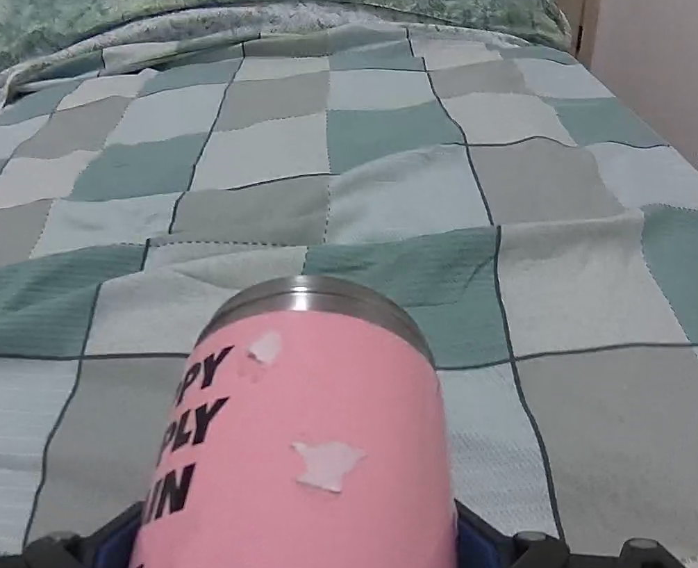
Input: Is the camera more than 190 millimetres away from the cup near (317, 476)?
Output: No.
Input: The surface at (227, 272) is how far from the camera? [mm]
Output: ~260 millimetres.
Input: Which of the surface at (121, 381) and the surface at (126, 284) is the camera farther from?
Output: The surface at (126, 284).
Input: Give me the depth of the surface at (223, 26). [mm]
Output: ~593 millimetres.
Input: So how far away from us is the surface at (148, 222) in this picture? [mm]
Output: ~305 millimetres.
